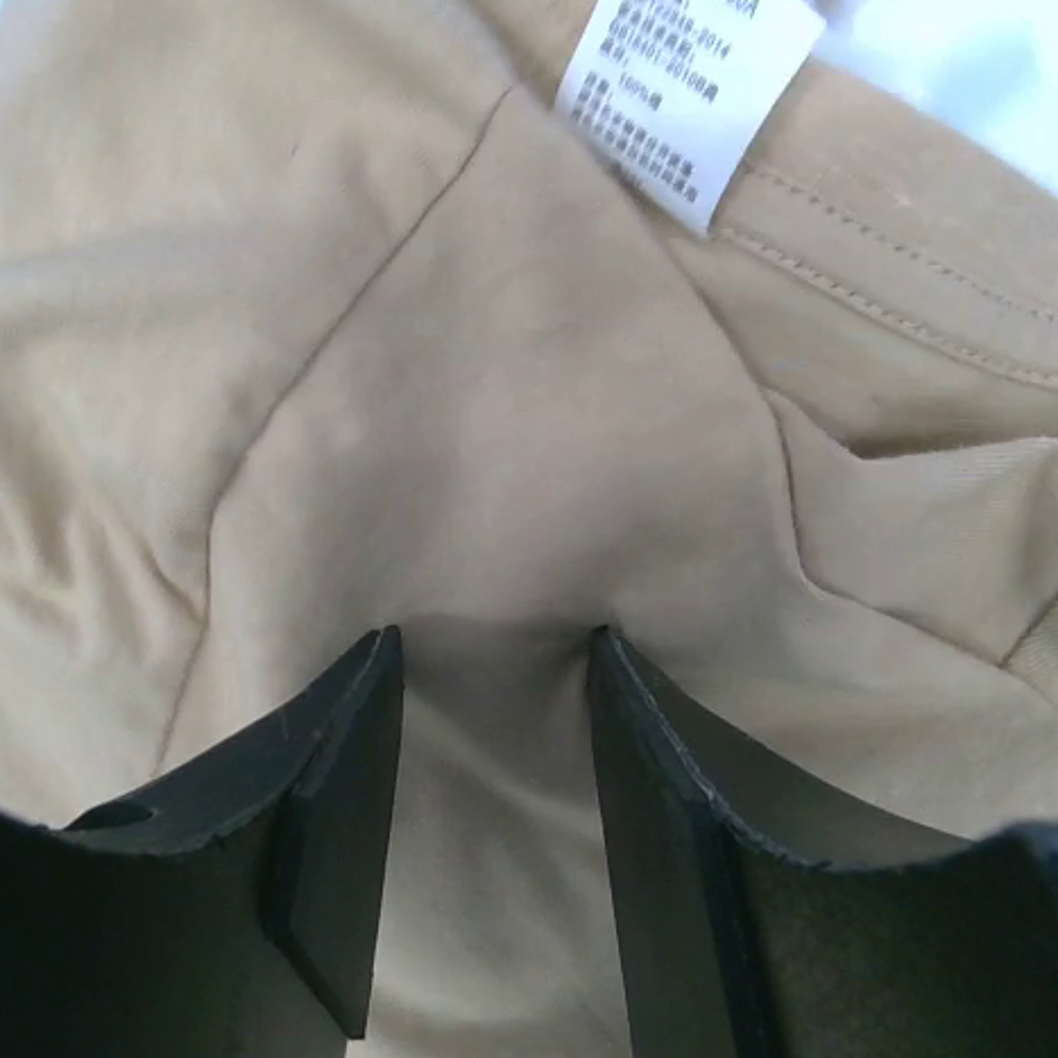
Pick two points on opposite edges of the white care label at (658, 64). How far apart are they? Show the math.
Real size ≈ 3.0 cm
Edges: (586, 24), (762, 123)
Size in the image = √((762 − 586)² + (123 − 24)²) = 202 px
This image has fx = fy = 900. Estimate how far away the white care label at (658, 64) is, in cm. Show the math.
Depth = focal length × real size / size in the image = 900 × 3.0 / 202 = 13.4 cm
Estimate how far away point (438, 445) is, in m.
0.142
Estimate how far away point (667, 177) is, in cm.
13.4
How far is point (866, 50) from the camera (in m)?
0.128
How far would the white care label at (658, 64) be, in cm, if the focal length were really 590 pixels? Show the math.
Depth = focal length × real size / size in the image = 590 × 3.0 / 202 = 8.8 cm
